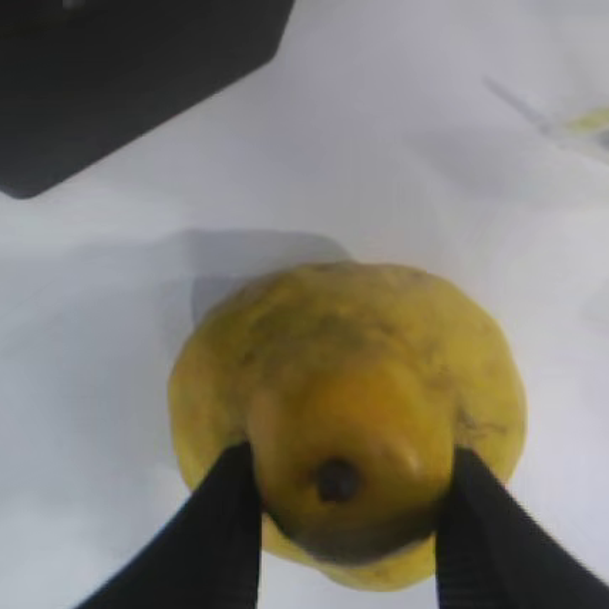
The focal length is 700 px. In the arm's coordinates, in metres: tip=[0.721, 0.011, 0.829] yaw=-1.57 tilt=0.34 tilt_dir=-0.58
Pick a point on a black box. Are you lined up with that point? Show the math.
Black box: at (14, 91)
Going straight down, the gripper lands at: (349, 501)
Error right in the picture ≈ -0.049 m
Error up in the picture ≈ 0.064 m
Picture right, in the arm's axes = (cos(yaw), sin(yaw)) = (cos(-1.57), sin(-1.57)) = (0.001, -1.000)
Picture up, in the arm's axes = (-sin(yaw), cos(yaw)) = (1.000, 0.001)
Move = error right × picture right + error up × picture up = -0.049 × (0.001, -1.000) + 0.064 × (1.000, 0.001) = (0.064, 0.049) m
Target = tip + move = (0.721, 0.011) + (0.064, 0.049) = (0.785, 0.060) m
Distance to move = √(0.064² + 0.049²) = 0.081 m
Lined up (within 0.02 m)? 0.081 ≥ 0.02, so no
